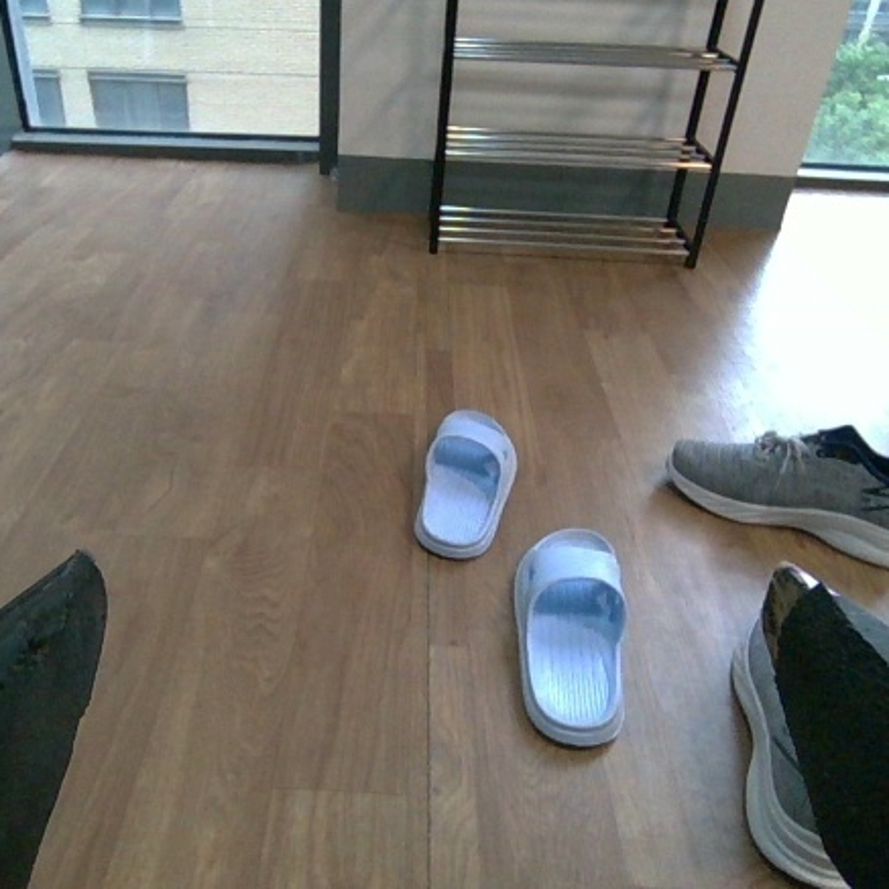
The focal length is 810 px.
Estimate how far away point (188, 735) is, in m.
0.650
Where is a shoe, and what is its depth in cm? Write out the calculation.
Location: (869, 503)
Opposite edges: (796, 527), (827, 430)
Apparent size = √((827 - 796)² + (527 - 430)²) = 102 px
True size ≈ 10.8 cm
Depth = focal length × true size / apparent size = 810 × 10.8 / 102 = 85.8 cm
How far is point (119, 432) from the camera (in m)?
1.018
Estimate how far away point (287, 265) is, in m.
1.502
